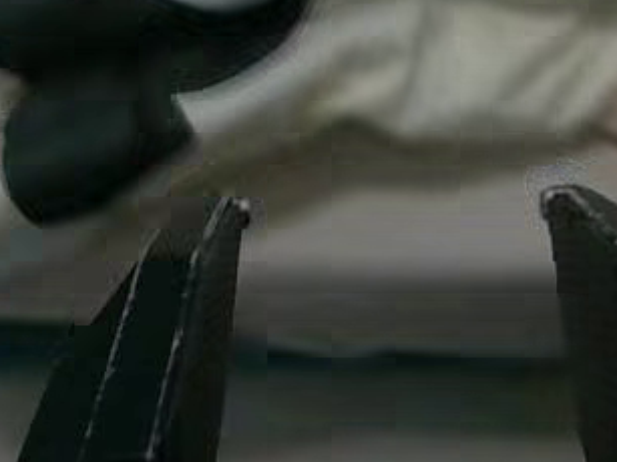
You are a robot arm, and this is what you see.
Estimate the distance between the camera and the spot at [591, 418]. 9.7 cm.
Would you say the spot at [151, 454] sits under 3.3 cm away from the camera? No.
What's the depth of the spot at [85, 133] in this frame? 27.9 cm.
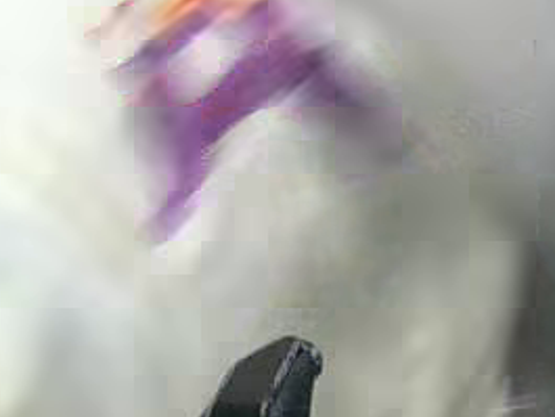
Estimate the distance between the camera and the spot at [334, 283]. 34.2 cm.
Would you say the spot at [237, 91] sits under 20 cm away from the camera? No.
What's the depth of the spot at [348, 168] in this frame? 36.7 cm.
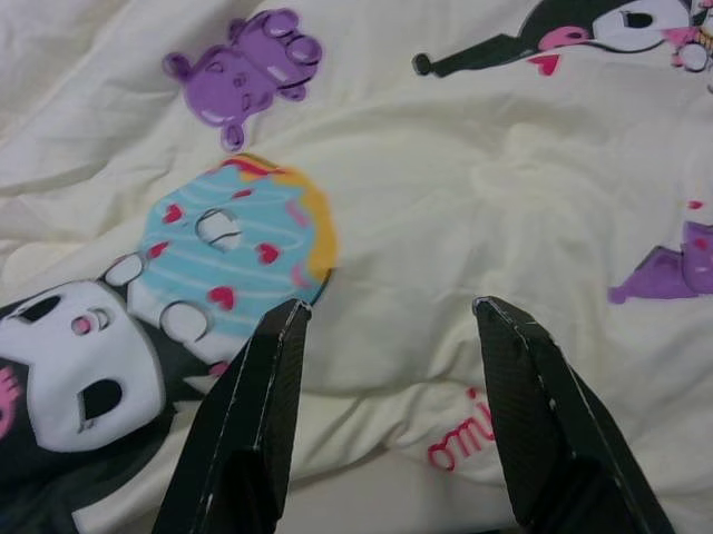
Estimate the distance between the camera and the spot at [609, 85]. 33.7 cm.
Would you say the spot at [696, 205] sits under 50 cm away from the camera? Yes.
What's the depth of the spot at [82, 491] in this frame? 24.1 cm.
